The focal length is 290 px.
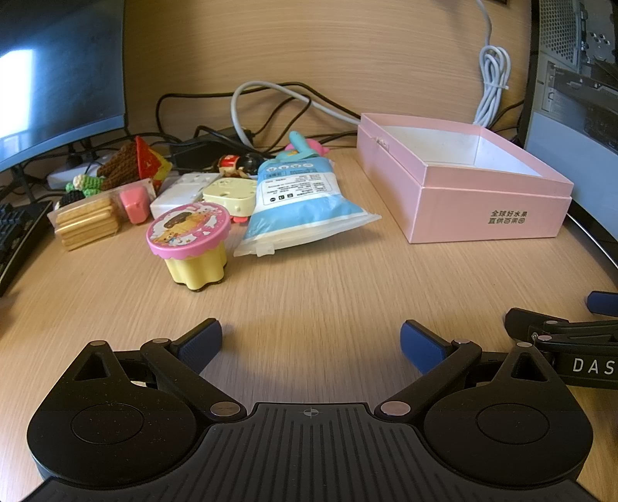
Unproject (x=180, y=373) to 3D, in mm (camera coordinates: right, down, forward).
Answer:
(-38, 33, 74)

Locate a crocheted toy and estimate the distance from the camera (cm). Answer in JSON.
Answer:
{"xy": [120, 170], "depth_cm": 22.4}

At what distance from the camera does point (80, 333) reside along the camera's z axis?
14.4 cm

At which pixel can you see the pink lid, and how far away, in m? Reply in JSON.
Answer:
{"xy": [191, 243], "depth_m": 0.152}

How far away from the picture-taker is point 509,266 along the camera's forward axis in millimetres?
193

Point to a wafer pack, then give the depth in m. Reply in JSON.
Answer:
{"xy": [87, 224], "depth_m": 0.221}

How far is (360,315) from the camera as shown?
0.528ft

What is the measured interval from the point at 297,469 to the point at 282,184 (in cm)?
20.0

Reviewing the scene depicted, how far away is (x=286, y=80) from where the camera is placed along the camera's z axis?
346 millimetres

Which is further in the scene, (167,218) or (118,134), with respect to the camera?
(118,134)

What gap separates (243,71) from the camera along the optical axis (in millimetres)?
339

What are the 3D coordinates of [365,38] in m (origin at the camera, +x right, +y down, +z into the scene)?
(0.071, -0.295, 0.299)

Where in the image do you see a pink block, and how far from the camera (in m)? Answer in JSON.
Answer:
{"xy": [133, 201], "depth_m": 0.232}

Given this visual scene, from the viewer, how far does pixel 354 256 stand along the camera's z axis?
20.0 cm

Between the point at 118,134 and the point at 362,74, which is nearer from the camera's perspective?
the point at 362,74

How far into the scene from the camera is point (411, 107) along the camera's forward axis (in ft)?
1.161

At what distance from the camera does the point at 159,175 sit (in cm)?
25.1

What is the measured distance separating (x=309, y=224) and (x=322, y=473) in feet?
0.523

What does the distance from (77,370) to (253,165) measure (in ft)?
0.923

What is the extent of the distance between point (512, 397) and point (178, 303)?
0.174 m

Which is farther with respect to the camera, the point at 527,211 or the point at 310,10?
the point at 310,10

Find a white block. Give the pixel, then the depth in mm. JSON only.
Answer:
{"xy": [182, 193], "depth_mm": 260}
